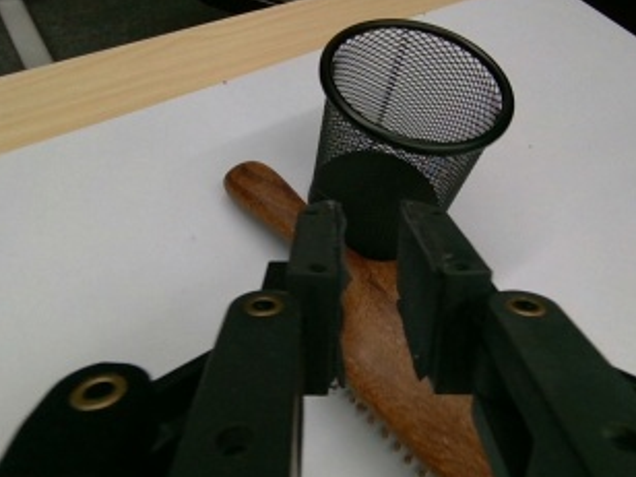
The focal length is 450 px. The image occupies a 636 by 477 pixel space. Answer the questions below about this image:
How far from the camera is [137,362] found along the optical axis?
0.219m

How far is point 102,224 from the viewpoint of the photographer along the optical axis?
25.7 centimetres

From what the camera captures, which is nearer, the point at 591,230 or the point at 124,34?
the point at 591,230

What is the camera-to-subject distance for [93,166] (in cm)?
27.9

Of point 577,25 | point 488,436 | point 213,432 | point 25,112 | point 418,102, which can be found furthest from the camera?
point 577,25

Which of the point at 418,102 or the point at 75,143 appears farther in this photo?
the point at 75,143

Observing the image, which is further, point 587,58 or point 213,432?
point 587,58

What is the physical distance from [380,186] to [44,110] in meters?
0.256

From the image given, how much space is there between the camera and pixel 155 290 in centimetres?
23.9

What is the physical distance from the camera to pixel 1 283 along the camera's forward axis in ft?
0.763

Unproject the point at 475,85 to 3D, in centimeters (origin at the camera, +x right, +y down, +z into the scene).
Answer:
(8.0, -7.7, 22.2)

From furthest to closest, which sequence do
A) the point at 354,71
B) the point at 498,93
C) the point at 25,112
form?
the point at 25,112 → the point at 354,71 → the point at 498,93

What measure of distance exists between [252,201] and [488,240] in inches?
5.80

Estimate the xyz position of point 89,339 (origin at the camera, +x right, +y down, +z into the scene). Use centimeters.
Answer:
(-11.1, 4.9, 22.2)

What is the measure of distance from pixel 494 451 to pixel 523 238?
0.236 m

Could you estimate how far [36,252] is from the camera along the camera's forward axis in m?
0.244

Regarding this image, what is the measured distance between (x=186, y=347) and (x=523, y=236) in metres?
0.213

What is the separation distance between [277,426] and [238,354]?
0.015 metres

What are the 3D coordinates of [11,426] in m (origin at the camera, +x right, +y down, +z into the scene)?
(-0.133, 0.081, 0.199)

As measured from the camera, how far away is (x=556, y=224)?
0.291 meters

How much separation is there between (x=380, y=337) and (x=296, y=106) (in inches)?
7.64

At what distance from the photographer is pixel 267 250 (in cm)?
25.9

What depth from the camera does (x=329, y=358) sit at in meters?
0.084
